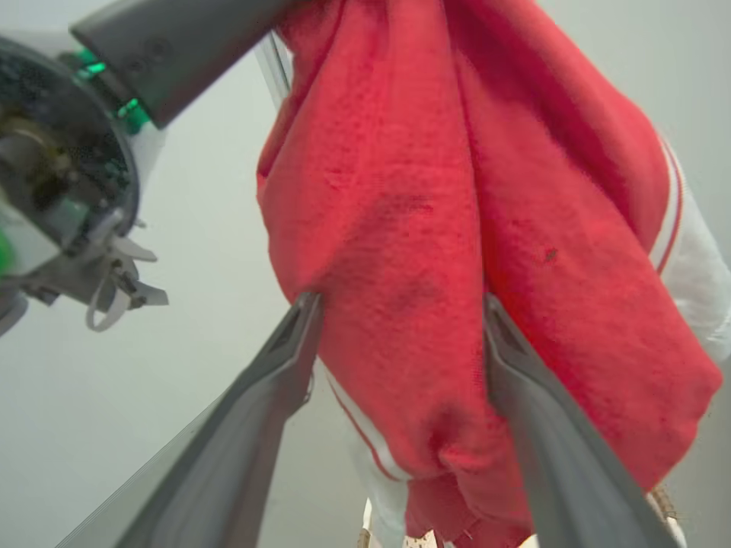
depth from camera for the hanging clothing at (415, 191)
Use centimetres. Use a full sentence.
The hanging clothing at (415, 191) sits 9.4 centimetres from the camera.
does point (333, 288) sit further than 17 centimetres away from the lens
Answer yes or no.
No
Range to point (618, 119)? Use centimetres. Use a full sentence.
The range from the camera to point (618, 119) is 9.6 centimetres.
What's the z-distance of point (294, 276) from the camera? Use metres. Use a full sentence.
Point (294, 276) lies at roughly 0.111 metres from the camera.
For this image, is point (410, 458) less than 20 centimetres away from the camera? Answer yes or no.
Yes
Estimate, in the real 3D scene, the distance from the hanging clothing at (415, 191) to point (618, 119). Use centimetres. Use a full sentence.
The distance from the hanging clothing at (415, 191) to point (618, 119) is 5.8 centimetres.
